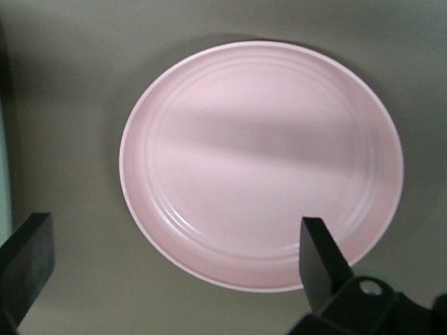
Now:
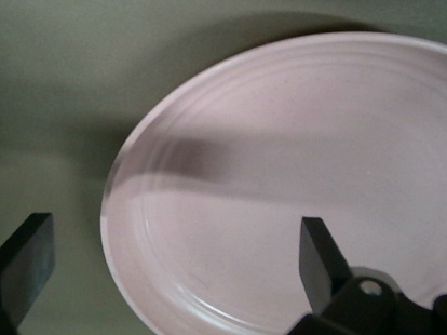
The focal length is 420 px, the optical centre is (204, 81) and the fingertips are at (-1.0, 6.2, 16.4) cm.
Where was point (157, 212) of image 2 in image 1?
[154, 159]
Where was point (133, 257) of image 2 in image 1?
[137, 187]
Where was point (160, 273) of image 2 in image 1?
[154, 202]
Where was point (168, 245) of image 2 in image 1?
[161, 184]
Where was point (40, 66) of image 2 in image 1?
[89, 60]
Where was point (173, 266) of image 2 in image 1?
[162, 198]
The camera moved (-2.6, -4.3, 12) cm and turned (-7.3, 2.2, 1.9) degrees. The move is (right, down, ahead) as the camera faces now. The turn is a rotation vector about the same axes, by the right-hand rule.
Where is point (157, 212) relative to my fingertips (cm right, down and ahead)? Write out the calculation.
Match in image 1: (154, 159)
Lens distortion: small
Corrected for the turn = (154, 159) rotated by (7.3, -2.2, -1.9) degrees = (140, 107)
Shift in y = 107 - 212 = -105 px
Pixels from centre = 107 - 81 = 26 px
Depth = (focal length * move down - pixels from centre * move ahead) / shift = (420 * (-4.3) - 26 * 12) / (-105) = (-1806 - 312) / (-105) = -2118 / (-105) = 20.2 cm
Right of the camera = (x - centre x) * depth / focal length = (157 - 204) * 20.2 / 420 = -2.3 cm
Down from the camera = (y - centre y) * depth / focal length = (212 - 81) * 20.2 / 420 = 6.3 cm
From the fingertips = (right, down, depth) - fingertips = (-2.3, 6.3, 20.2) - (-1.0, 6.2, 16.4) = (-1.3, 0.1, 3.8) cm
Would closing now pinch that exact spot? no
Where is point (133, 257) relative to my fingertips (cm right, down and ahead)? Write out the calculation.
Match in image 1: (137, 187)
Lens distortion: small
Corrected for the turn = (137, 187) rotated by (7.3, -2.2, -1.9) degrees = (125, 134)
Shift in y = 134 - 257 = -123 px
Pixels from centre = 134 - 81 = 53 px
Depth = (focal length * move down - pixels from centre * move ahead) / shift = (420 * (-4.3) - 53 * 12) / (-123) = (-1806 - 636) / (-123) = -2442 / (-123) = 19.9 cm
Right of the camera = (x - centre x) * depth / focal length = (133 - 204) * 19.9 / 420 = -3.4 cm
Down from the camera = (y - centre y) * depth / focal length = (257 - 81) * 19.9 / 420 = 8.3 cm
From the fingertips = (right, down, depth) - fingertips = (-3.4, 8.3, 19.9) - (-1.0, 6.2, 16.4) = (-2.4, 2.1, 3.5) cm
Would closing now pinch that exact spot? no
